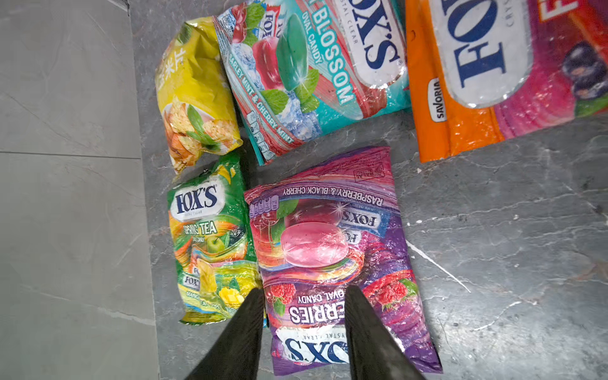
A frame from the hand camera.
Question: From the camera's viewpoint, on which side of the purple packet @ (326, 218) is the yellow packet @ (193, 89) not located: right or left?
Answer: right

Question: Cutting a strip off one side of this photo to lose the purple packet @ (326, 218) but keep the yellow packet @ (193, 89), which side should I cut, right or left?
Answer: right

